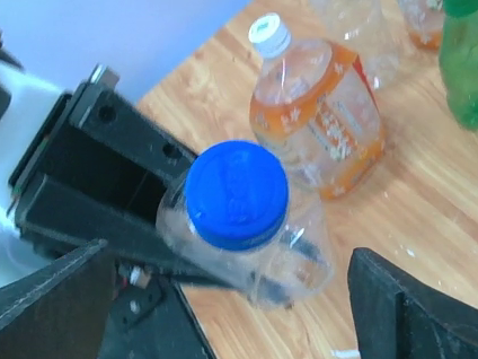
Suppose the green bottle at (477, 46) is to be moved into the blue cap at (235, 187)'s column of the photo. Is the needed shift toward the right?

no

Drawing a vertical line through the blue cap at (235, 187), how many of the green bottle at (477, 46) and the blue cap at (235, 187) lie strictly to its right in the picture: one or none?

one

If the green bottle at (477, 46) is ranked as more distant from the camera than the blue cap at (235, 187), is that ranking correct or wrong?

correct

